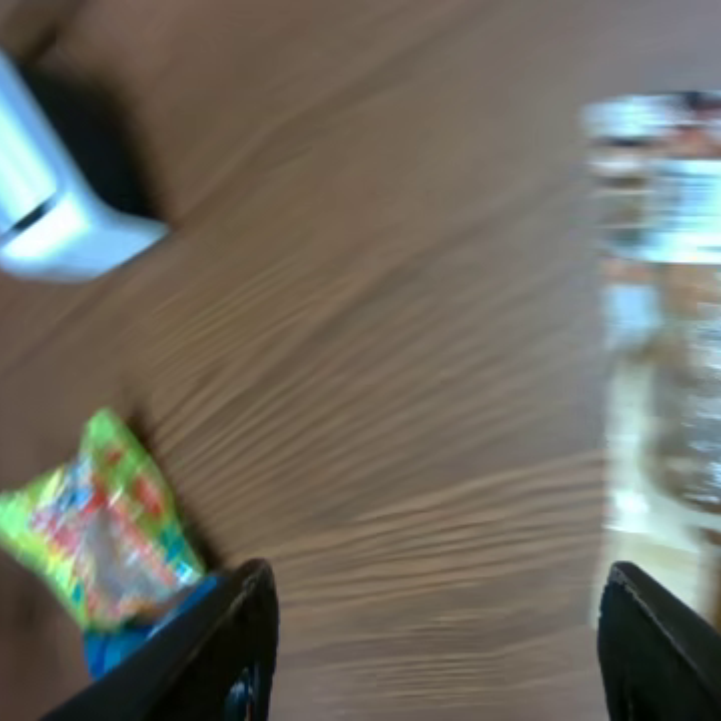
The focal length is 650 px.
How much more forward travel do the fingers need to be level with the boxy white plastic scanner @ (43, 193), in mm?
297 millimetres or so.
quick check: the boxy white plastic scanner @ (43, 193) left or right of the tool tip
Easy: left.
